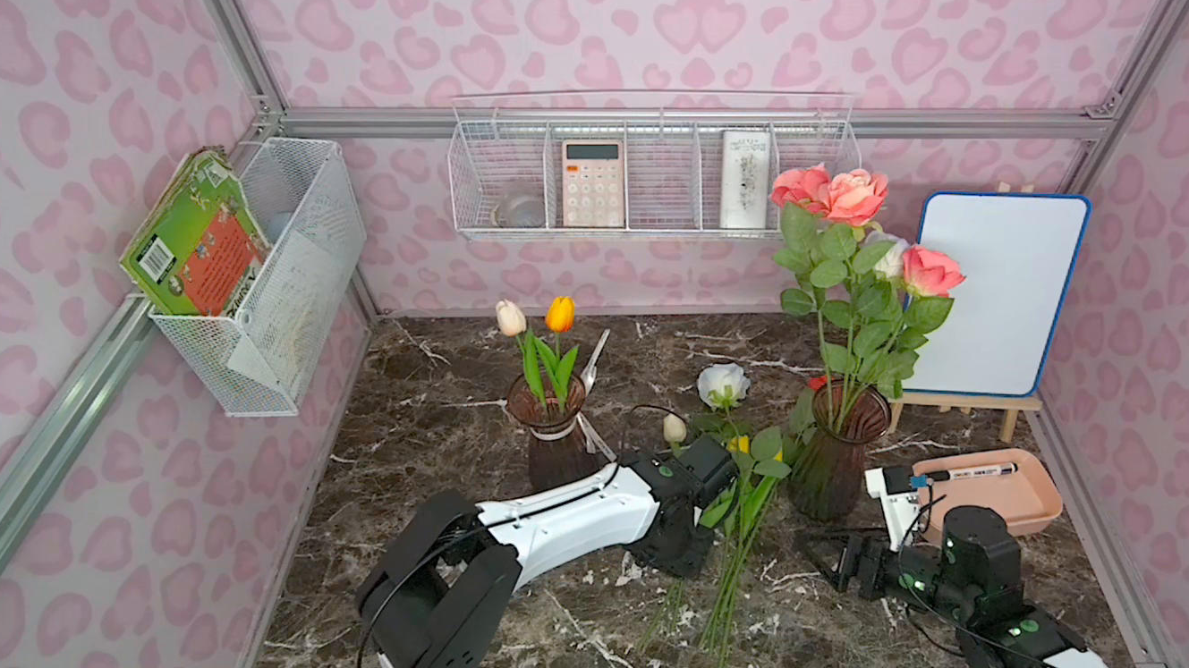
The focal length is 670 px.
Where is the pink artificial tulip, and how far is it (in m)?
(510, 317), 0.819 m
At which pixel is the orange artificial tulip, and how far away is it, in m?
(547, 373), 0.863 m
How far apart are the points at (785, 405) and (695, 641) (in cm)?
40.9
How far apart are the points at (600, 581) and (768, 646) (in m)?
0.234
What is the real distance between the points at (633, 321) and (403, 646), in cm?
80.9
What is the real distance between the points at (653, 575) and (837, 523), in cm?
27.7
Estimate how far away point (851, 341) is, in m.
0.809
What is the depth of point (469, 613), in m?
0.465
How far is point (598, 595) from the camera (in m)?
0.897
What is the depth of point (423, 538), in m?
0.497
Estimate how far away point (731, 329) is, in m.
1.206
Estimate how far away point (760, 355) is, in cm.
116.6
